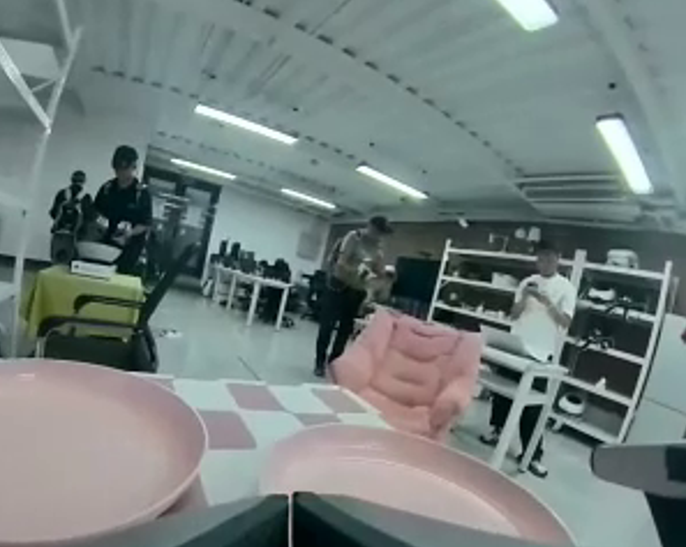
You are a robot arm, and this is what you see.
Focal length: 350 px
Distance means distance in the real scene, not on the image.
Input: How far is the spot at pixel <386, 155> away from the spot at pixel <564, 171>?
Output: roughly 231cm
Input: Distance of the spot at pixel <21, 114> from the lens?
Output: roughly 114cm
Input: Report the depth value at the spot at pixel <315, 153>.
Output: roughly 514cm
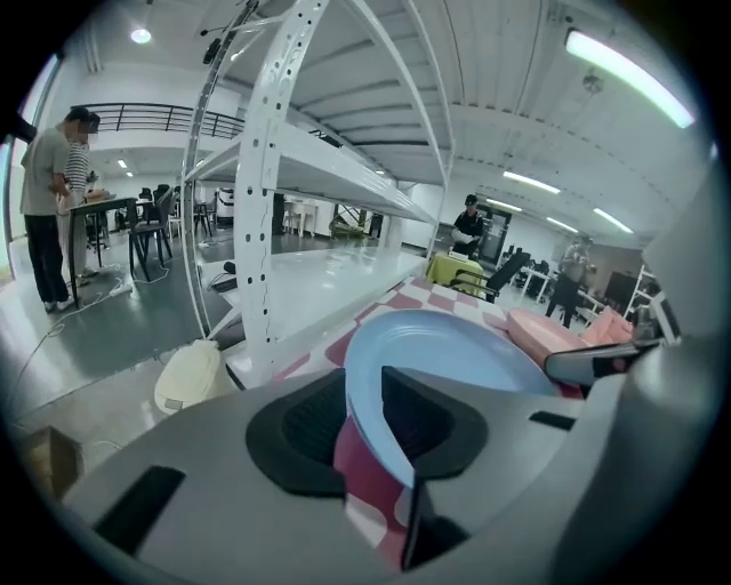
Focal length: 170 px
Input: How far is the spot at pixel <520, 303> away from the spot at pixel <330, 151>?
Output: roughly 455cm
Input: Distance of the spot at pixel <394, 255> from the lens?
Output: roughly 162cm
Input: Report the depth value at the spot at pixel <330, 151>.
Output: roughly 25cm
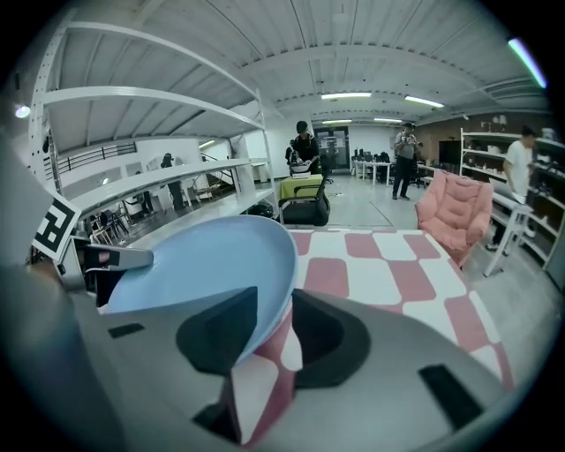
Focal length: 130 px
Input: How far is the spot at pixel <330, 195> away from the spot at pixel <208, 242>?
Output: roughly 343cm
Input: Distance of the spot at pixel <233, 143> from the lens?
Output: roughly 172cm
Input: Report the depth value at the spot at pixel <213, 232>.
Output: roughly 21cm
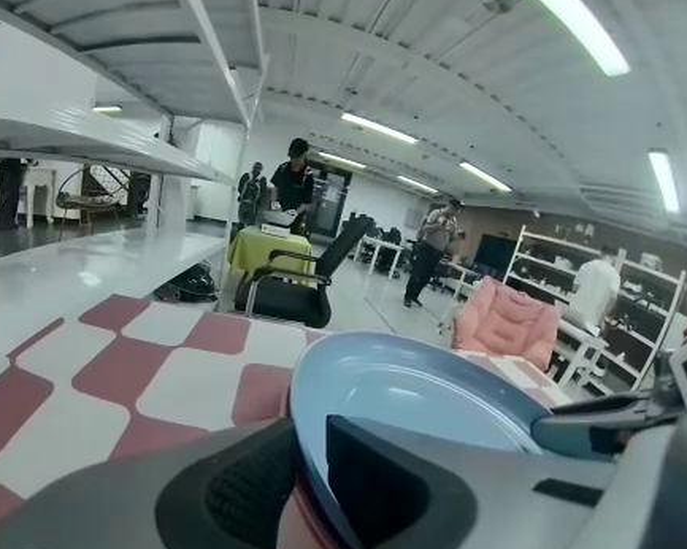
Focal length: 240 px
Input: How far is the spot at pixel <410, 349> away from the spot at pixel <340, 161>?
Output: roughly 578cm
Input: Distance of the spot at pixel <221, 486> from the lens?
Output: roughly 5cm
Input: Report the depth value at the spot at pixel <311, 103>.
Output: roughly 376cm
